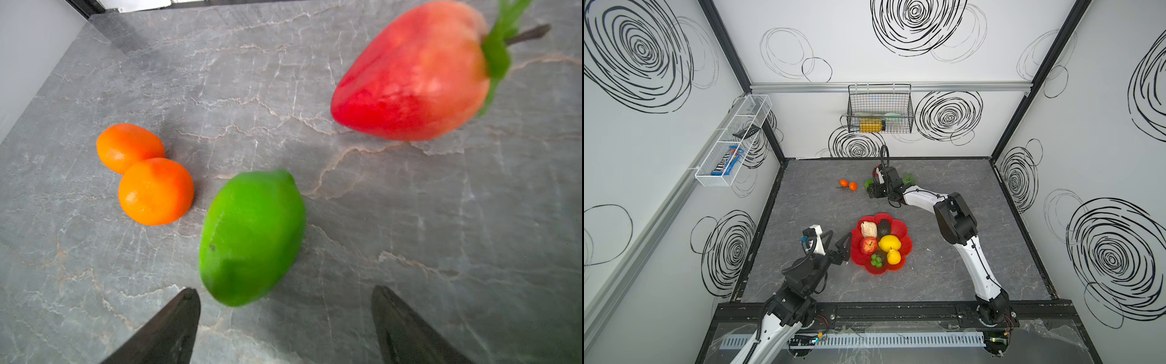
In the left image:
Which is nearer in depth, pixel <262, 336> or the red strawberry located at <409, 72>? the red strawberry located at <409, 72>
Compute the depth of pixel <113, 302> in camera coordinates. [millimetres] 151 millimetres
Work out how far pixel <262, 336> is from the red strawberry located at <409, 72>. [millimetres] 143 millimetres
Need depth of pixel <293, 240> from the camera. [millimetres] 95 millimetres
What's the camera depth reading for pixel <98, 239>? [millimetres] 177 millimetres
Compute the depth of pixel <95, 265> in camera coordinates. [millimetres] 169 millimetres
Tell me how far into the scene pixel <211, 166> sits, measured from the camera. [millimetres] 164 millimetres
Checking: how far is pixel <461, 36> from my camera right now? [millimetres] 81 millimetres
